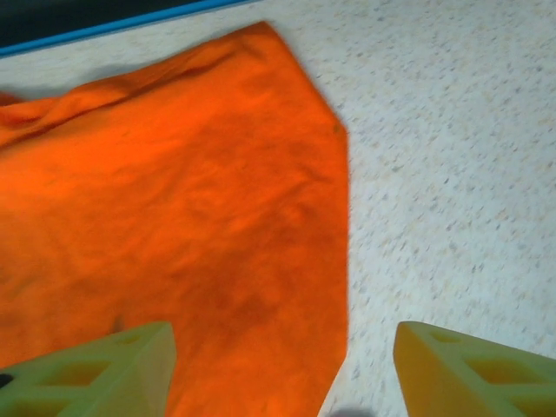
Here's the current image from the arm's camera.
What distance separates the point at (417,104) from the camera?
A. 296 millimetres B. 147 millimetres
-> A.
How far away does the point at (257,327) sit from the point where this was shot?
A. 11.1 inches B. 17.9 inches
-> A.
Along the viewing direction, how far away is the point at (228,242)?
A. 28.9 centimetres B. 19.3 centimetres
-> A.
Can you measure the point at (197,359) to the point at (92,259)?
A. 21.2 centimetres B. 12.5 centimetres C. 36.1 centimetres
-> B.
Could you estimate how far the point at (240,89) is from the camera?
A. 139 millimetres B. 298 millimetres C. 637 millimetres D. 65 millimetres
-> B.
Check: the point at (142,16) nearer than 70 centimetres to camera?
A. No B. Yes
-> B.
